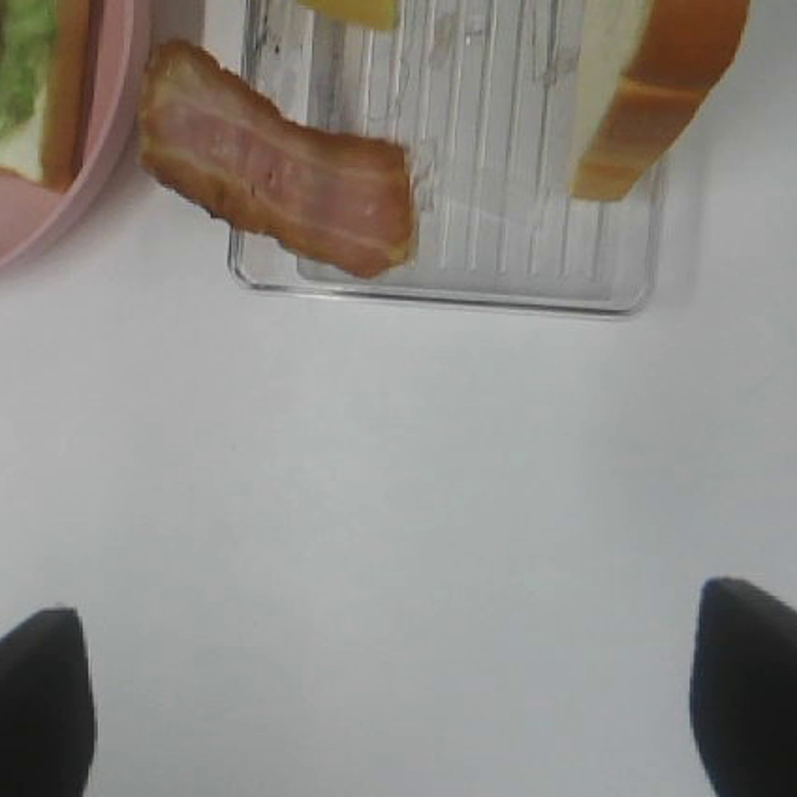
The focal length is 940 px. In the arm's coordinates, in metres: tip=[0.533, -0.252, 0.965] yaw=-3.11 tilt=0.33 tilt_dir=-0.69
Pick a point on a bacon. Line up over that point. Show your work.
Bacon: pixel (329, 196)
Spot straight below the gripper: (517, 416)
Offset right in the picture ≈ -0.068 m
Offset up in the picture ≈ 0.077 m
Picture right, in the arm's axes = (cos(yaw), sin(yaw)) = (cos(-3.11), sin(-3.11)) = (-1.000, -0.032)
Picture up, in the arm's axes = (-sin(yaw), cos(yaw)) = (0.032, -1.000)
Move = offset right × picture right + offset up × picture up = -0.068 × (-1.000, -0.032) + 0.077 × (0.032, -1.000) = (0.070, -0.075) m
Goal = tip + move = (0.533, -0.252) + (0.070, -0.075) = (0.603, -0.327) m
Distance to move = √(0.070² + (-0.075)²) = 0.103 m
Lined up to begin with (within 0.02 m)? 0.103 ≥ 0.02, so no
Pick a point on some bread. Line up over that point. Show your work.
Bread: pixel (656, 55)
Spot straight below the gripper: (517, 416)
Offset right in the picture ≈ 0.036 m
Offset up in the picture ≈ 0.097 m
Picture right, in the arm's axes = (cos(yaw), sin(yaw)) = (cos(-3.11), sin(-3.11)) = (-1.000, -0.032)
Picture up, in the arm's axes = (-sin(yaw), cos(yaw)) = (0.032, -1.000)
Move = offset right × picture right + offset up × picture up = 0.036 × (-1.000, -0.032) + 0.097 × (0.032, -1.000) = (-0.033, -0.098) m
Goal = tip + move = (0.533, -0.252) + (-0.033, -0.098) = (0.500, -0.350) m
Distance to move = √((-0.033)² + (-0.098)²) = 0.103 m
Lined up to begin with (within 0.02 m)? 0.103 ≥ 0.02, so no
